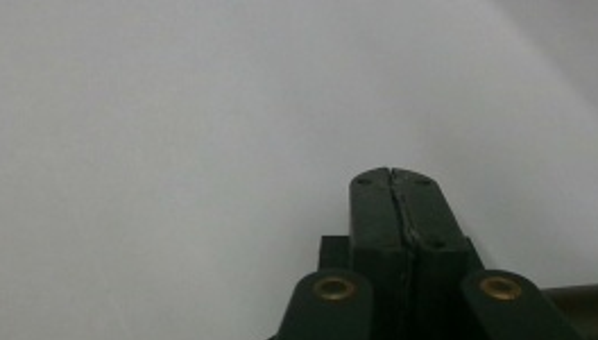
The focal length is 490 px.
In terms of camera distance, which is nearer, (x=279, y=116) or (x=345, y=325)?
(x=345, y=325)

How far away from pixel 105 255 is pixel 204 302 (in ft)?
0.090

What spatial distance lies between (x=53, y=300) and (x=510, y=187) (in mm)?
113

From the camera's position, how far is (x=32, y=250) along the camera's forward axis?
125 mm

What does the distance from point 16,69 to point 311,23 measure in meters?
0.083

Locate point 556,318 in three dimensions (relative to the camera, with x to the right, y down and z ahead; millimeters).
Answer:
(34, 19, 60)

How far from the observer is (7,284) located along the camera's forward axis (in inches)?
4.80

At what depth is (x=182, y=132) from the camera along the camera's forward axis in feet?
0.437

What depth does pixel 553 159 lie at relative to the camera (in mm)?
120

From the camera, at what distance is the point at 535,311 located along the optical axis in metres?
0.062

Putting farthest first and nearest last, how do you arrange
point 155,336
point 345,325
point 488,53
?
1. point 488,53
2. point 155,336
3. point 345,325

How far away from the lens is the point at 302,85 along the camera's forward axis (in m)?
0.135

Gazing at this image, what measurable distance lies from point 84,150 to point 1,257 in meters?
0.032

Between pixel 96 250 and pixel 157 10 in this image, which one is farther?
pixel 157 10

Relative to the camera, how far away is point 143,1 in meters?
0.151

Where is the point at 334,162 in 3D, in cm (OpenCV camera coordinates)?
(0.9, -0.2, 12.6)

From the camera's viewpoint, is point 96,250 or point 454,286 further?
point 96,250

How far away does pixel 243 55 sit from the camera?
5.55 inches

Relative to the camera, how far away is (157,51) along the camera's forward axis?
0.144 m

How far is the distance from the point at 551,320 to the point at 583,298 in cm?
2.6

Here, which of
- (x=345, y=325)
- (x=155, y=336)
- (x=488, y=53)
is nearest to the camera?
(x=345, y=325)

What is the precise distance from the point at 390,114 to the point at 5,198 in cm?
10.0

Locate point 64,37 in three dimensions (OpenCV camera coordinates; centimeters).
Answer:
(-6.7, -3.8, 14.9)
